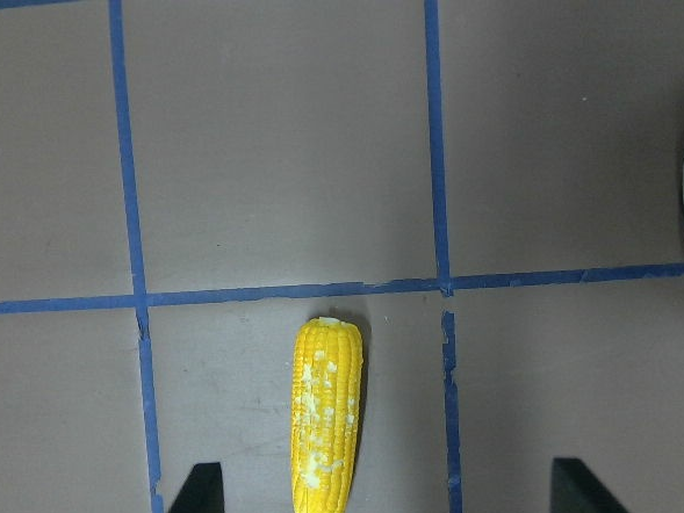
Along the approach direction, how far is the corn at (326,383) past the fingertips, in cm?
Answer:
about 21.1 centimetres
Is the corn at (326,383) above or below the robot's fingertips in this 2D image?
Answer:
above
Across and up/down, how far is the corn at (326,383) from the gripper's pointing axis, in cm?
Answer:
2.3 centimetres to the left, 3.7 centimetres down
